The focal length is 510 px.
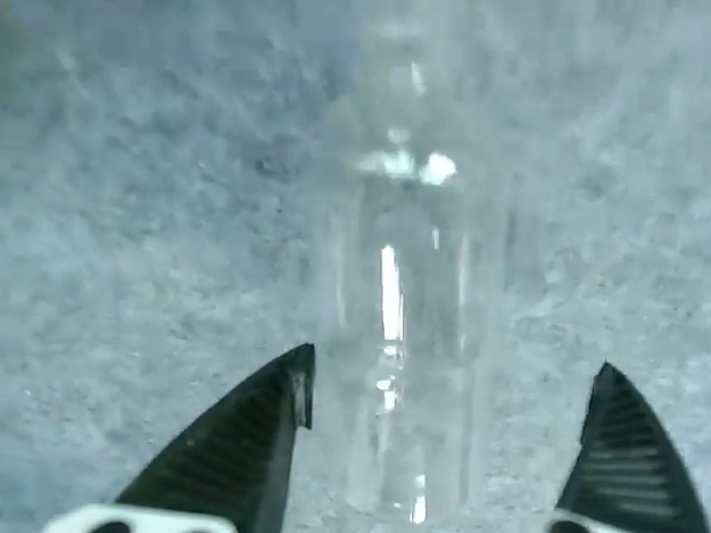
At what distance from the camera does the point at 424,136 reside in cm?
12.0

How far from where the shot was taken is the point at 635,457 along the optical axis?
0.089 meters

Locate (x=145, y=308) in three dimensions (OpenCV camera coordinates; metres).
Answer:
(-0.060, 0.012, 0.149)

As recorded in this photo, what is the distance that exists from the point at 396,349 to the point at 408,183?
48 mm

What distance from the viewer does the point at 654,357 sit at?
14.1 centimetres

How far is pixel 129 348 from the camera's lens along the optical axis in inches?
6.13

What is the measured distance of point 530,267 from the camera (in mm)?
133

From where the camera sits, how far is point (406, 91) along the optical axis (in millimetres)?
116

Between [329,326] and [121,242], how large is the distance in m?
0.060

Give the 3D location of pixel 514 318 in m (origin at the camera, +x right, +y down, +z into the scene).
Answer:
(0.044, 0.014, 0.141)

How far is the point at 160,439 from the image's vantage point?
0.564 ft

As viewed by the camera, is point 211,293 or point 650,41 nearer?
point 650,41

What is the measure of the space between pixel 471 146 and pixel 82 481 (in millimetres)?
174

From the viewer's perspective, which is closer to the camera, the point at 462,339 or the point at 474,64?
the point at 474,64

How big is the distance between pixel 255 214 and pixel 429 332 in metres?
0.058

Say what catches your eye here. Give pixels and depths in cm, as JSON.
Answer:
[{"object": "blurred bottle", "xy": [407, 324], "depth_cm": 14.4}]

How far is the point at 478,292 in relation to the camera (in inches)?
5.43

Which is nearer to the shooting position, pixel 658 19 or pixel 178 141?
pixel 658 19
